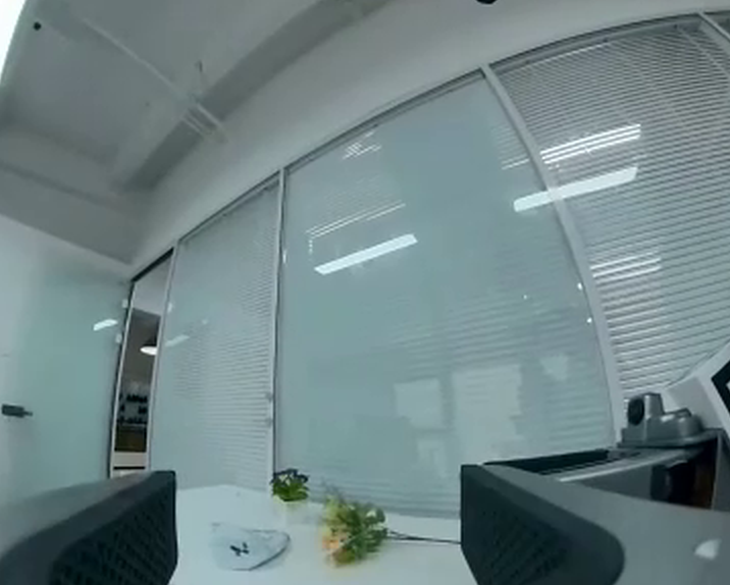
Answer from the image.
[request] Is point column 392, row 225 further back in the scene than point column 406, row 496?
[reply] Yes
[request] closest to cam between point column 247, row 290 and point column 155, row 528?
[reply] Going with point column 155, row 528.
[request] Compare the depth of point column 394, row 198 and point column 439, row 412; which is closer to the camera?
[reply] It looks like point column 439, row 412 is nearer.
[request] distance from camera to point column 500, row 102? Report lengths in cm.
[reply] Somewhere near 103.9 centimeters.
